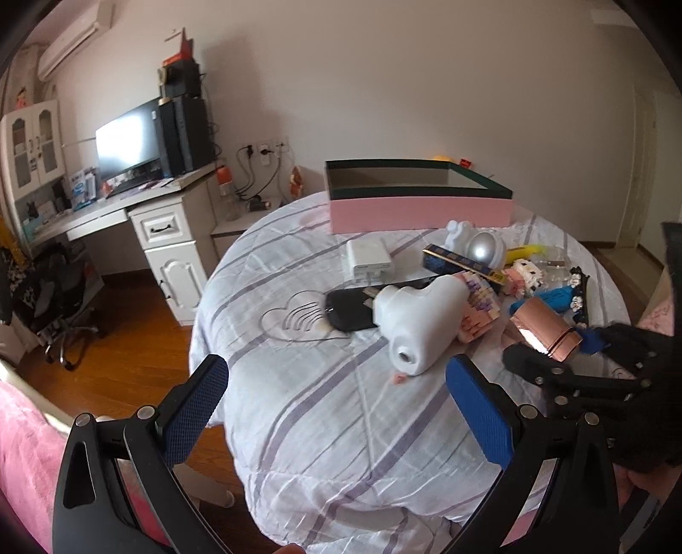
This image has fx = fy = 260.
the surface at column 123, row 319 to the surface at column 195, row 289 depth separation ... 17.4cm
viewer distance to the surface at column 516, row 171 ... 134.6cm
the surface at column 501, row 440 range from camera ... 5.8cm
distance from camera to the surface at column 417, row 66 ... 101.8cm
farther item, the surface at column 397, row 126 vs the surface at column 417, row 407 ... the surface at column 397, row 126
point-to-point distance the surface at column 195, row 289–the surface at column 417, row 407 ... 118.9cm
true distance the surface at column 516, row 171 to the surface at column 501, row 440 ... 190.7cm
